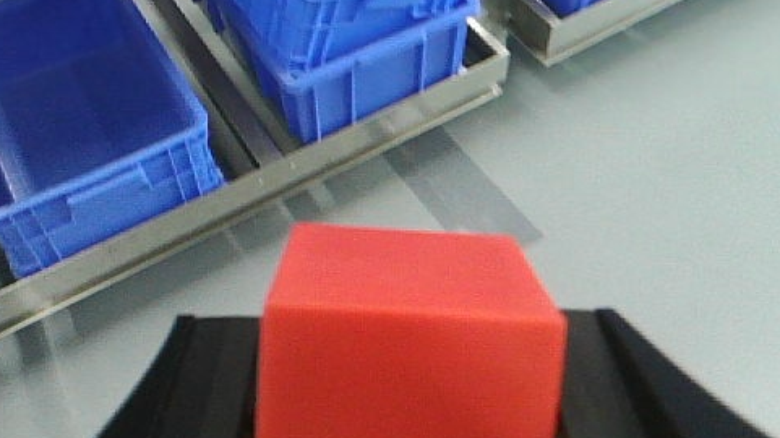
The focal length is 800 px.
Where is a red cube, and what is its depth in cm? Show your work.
Position in the image: (412, 349)
Opposite edges: (258, 392), (559, 409)
Apparent span = √((559 − 258)² + (409 − 392)²) = 301 px
Actual span ≈ 3.8 cm
Depth = focal length × actual span / apparent span = 800 × 3.8 / 301 = 10.1 cm
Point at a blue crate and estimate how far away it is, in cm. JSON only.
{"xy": [77, 127], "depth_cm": 135.8}
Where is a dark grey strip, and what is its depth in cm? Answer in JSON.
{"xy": [445, 179], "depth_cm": 149.8}
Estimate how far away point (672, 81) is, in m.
1.636
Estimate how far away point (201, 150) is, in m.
1.182
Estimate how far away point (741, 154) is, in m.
1.472
